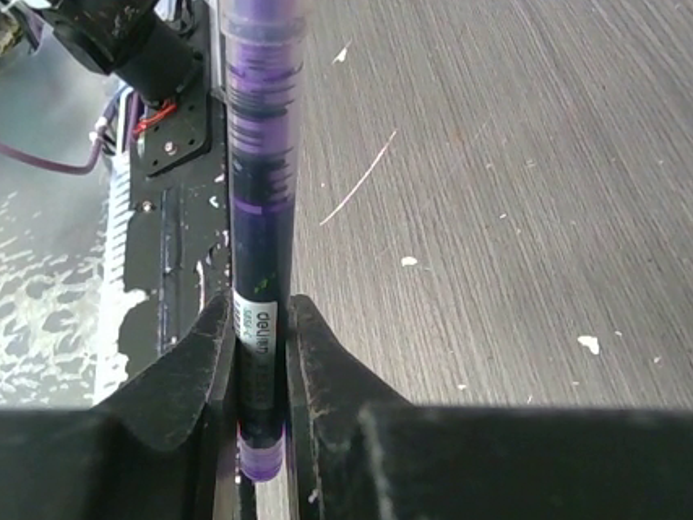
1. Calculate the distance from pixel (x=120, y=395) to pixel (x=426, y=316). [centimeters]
About 27.9 centimetres apart.
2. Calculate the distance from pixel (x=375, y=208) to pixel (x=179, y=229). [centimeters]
About 16.9 centimetres apart.
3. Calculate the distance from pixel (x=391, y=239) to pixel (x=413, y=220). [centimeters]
About 1.7 centimetres apart.
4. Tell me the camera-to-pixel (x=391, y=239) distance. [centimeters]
I'd estimate 38.5 centimetres.
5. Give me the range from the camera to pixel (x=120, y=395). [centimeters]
Depth: 8.4 centimetres.
